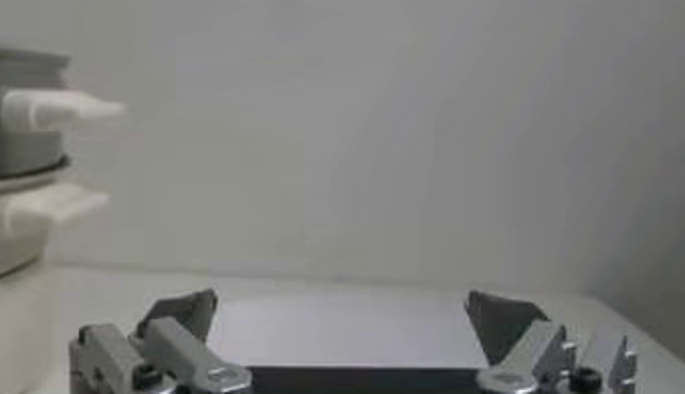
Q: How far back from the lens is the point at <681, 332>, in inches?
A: 30.5 inches.
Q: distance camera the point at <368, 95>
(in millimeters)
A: 707 millimeters.
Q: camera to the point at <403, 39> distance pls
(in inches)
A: 27.5 inches.
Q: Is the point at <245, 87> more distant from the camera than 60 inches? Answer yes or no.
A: No.
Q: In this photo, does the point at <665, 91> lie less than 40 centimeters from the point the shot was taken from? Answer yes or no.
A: No.
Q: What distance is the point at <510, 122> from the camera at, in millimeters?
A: 720 millimeters.
